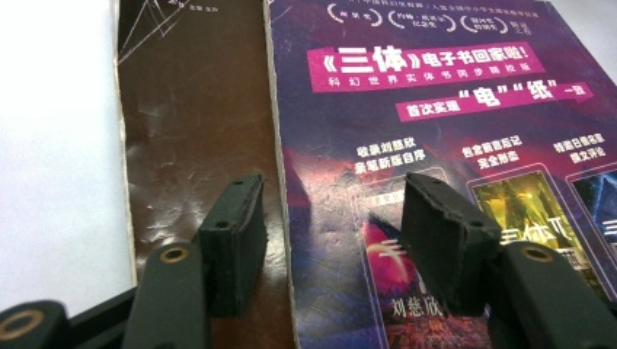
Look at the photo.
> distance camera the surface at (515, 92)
Approx. 15.2 cm
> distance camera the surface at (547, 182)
Approx. 12.9 cm
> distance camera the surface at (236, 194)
Approx. 8.3 cm
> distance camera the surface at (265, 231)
Approx. 10.9 cm
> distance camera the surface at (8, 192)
Approx. 10.7 cm
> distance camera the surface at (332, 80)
Approx. 13.7 cm
